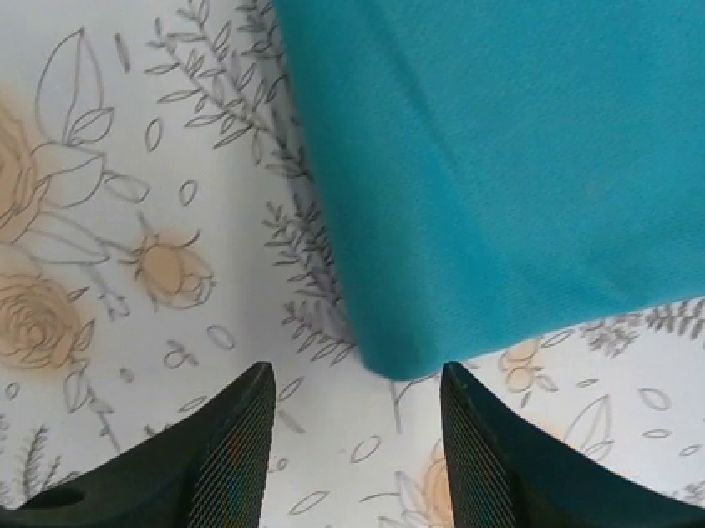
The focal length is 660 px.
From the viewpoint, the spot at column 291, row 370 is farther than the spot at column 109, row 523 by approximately 12.0 cm.
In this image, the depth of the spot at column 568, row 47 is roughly 15.5 cm.
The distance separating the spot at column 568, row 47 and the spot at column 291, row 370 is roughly 10.8 cm.
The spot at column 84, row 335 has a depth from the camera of 17.0 cm.
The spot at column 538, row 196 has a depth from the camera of 16.6 cm.
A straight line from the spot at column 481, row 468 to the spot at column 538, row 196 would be 9.0 cm long.
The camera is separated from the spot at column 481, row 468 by 9.4 cm.
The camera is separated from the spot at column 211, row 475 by 8.8 cm.
